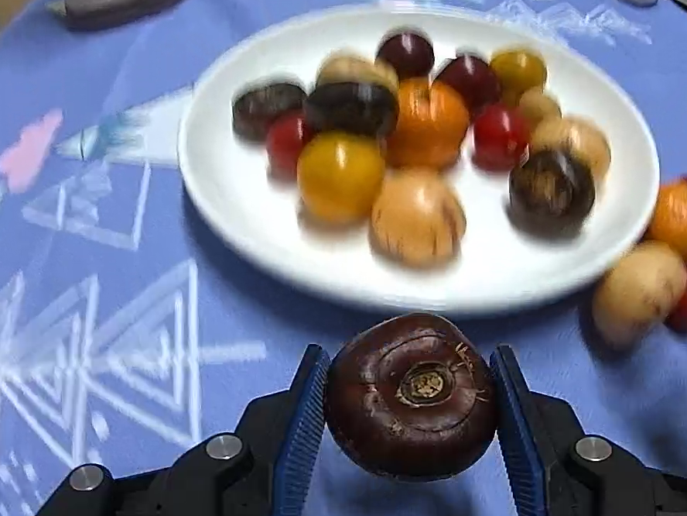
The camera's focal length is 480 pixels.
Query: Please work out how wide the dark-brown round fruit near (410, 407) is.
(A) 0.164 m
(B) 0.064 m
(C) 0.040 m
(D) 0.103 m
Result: C
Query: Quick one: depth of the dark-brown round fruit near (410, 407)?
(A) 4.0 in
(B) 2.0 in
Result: A
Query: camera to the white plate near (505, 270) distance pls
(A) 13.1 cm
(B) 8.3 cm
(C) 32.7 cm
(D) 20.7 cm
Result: D
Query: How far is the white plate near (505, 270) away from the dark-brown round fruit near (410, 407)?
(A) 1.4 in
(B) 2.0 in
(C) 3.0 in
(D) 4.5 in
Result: D
